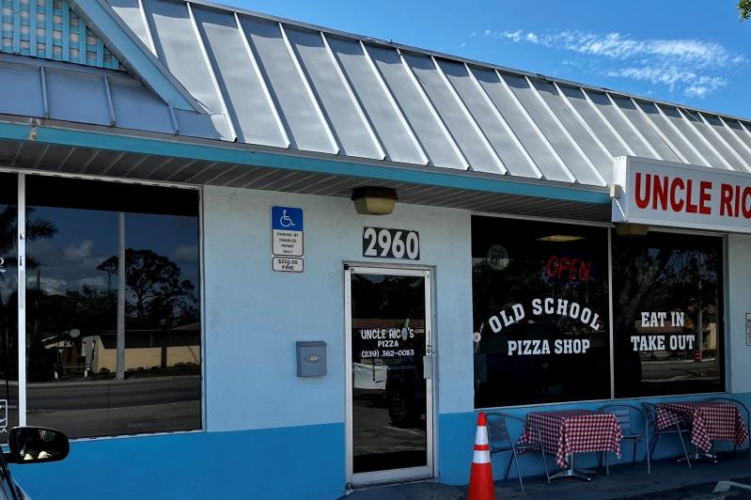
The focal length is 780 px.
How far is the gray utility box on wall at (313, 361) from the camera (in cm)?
742.6
